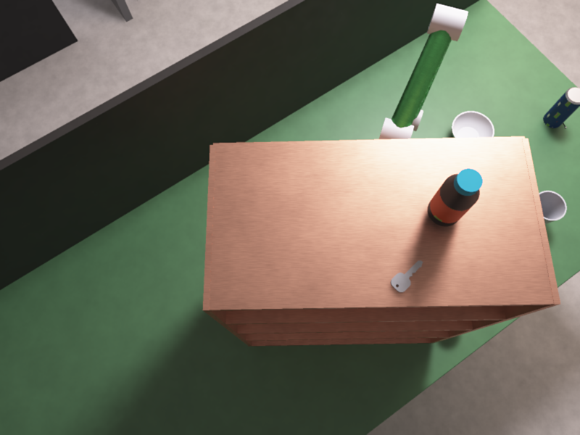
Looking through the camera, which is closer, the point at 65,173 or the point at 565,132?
the point at 65,173

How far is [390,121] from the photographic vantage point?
38.52 inches

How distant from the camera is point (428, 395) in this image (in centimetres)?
205.2

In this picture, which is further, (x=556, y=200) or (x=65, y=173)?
(x=556, y=200)

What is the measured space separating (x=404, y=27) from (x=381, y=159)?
2.872 ft

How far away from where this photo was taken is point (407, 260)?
2.112ft

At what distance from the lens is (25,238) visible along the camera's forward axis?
3.760 feet

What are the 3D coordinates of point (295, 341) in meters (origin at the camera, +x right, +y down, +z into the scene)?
(0.014, 0.311, 1.206)

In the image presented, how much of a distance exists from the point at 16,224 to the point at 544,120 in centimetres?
141.8

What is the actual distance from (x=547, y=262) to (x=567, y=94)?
850 millimetres

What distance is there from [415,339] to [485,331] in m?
0.181

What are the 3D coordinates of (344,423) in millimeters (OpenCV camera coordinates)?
(129, 490, 1151)

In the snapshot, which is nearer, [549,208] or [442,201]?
[442,201]

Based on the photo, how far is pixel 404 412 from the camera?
6.663ft

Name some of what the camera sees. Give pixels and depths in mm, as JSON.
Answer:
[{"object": "bowl", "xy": [472, 125], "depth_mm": 1397}, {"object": "key", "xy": [404, 278], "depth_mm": 633}]

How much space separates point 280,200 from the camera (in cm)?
67.5

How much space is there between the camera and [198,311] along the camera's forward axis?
4.078 ft

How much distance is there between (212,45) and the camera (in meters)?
1.002
